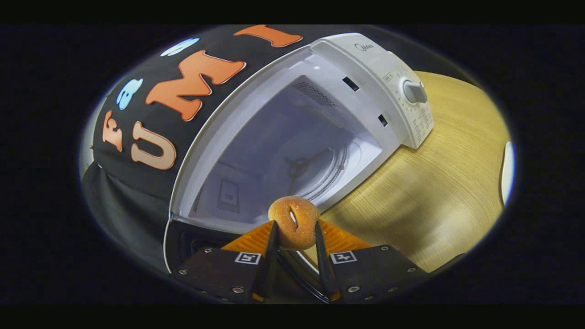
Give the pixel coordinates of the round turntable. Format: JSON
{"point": [315, 171]}

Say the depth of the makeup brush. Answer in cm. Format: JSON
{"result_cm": null}

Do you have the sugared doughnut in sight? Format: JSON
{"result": true}

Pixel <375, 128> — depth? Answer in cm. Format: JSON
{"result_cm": 16.5}

